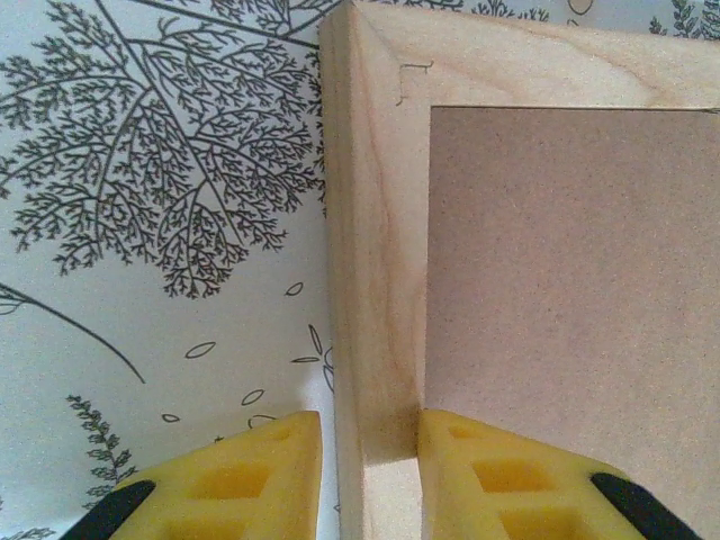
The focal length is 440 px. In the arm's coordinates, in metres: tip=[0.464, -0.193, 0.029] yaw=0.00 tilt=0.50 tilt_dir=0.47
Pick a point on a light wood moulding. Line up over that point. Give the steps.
Light wood moulding: at (396, 62)
Where the gripper would land: (372, 431)
Error right in the picture ≈ 0.004 m
Error up in the picture ≈ 0.072 m
Picture right, in the arm's axes = (cos(yaw), sin(yaw)) = (cos(0.00), sin(0.00)) = (1.000, 0.000)
Picture up, in the arm's axes = (-sin(yaw), cos(yaw)) = (0.000, 1.000)
Move = error right × picture right + error up × picture up = 0.004 × (1.000, 0.000) + 0.072 × (0.000, 1.000) = (0.004, 0.072) m
New position = tip + move = (0.464, -0.193) + (0.004, 0.072) = (0.468, -0.121) m
Distance to move = √(0.004² + 0.072²) = 0.072 m
Already lined up (within 0.02 m)? 0.072 ≥ 0.02, so no
